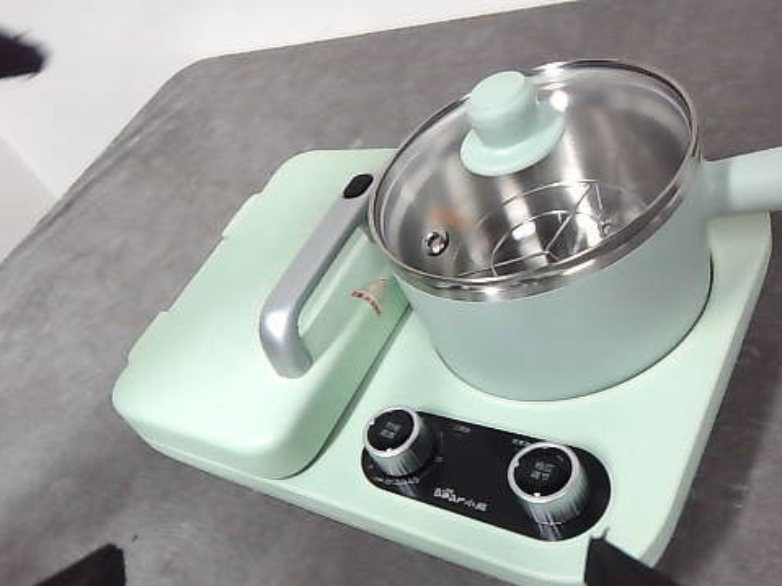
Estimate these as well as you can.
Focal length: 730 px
The lid located at (542,175), length end to end?
A: 38.2 cm
B: 15.0 cm
C: 24.0 cm
D: 60.9 cm
=> B
Please work out how wide the lid located at (542,175) is.
A: 5.0 cm
B: 9.9 cm
C: 2.5 cm
=> B
What's the as-the-crow-flies distance from the pot located at (539,213) to the lid located at (542,175)?
=> 1.8 cm
